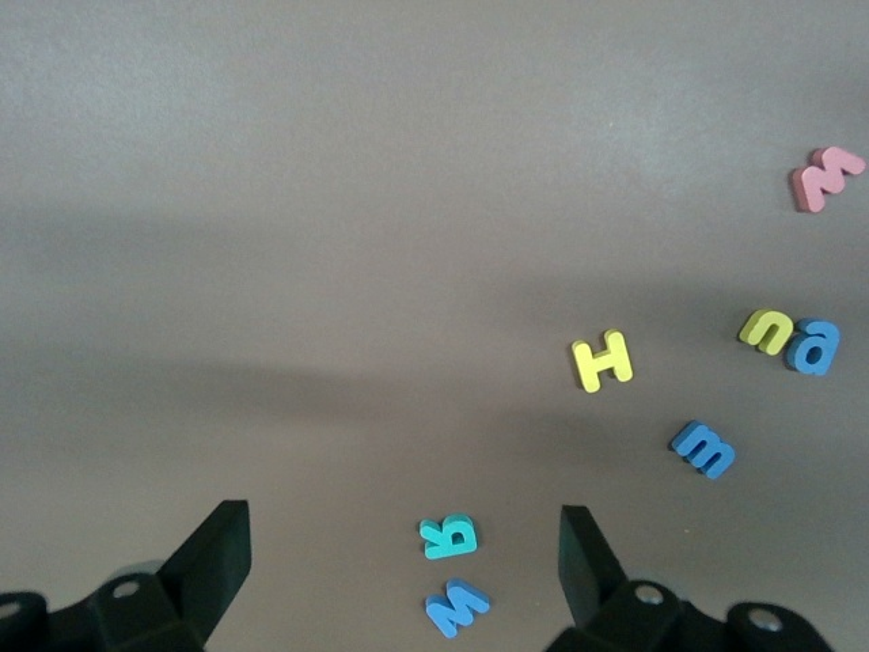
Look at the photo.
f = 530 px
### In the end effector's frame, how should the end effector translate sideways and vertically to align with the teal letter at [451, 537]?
Move 0.018 meters to the right and 0.087 meters down.

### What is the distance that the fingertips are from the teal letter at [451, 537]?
My estimate: 0.194 meters.

